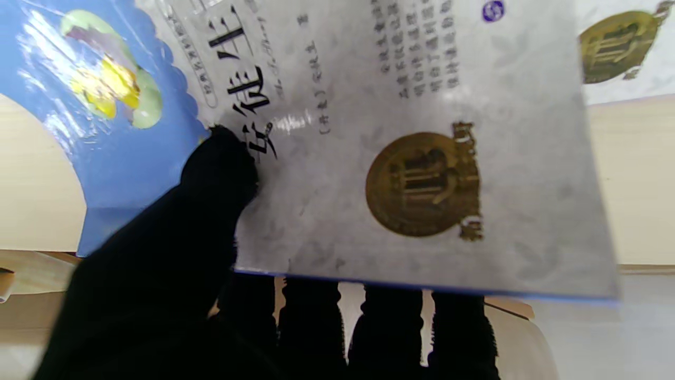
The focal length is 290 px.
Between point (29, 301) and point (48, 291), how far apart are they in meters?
0.030

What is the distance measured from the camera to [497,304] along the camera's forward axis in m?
0.368

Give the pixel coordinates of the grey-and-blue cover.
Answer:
(401, 132)

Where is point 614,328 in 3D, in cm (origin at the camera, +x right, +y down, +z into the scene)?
(33.9, 15.4, 32.9)

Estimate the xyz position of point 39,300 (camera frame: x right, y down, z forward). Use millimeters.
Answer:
(-485, 179, 483)

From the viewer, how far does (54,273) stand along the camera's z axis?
50.1cm

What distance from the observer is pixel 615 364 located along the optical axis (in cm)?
31.0

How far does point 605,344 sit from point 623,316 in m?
0.045

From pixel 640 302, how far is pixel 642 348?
55mm

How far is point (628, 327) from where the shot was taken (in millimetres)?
327

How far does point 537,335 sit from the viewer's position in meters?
0.337

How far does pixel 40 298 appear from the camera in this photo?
48.5 cm

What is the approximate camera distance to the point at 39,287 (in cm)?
49.8

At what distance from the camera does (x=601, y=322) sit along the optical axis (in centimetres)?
33.5
